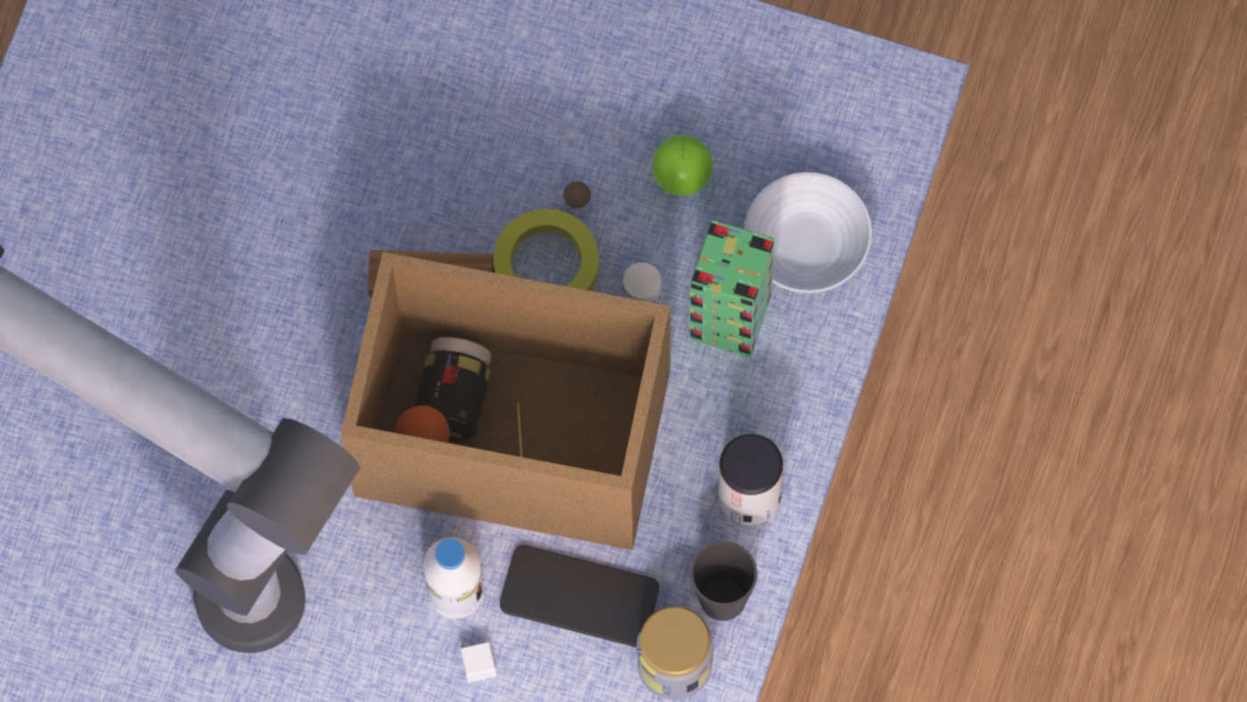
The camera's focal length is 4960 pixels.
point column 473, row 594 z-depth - 5.13 m
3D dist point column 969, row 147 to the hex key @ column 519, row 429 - 1.27 m
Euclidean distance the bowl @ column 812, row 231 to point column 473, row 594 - 0.55 m
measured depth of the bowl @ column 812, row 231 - 5.31 m
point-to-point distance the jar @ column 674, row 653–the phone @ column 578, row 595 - 0.16 m
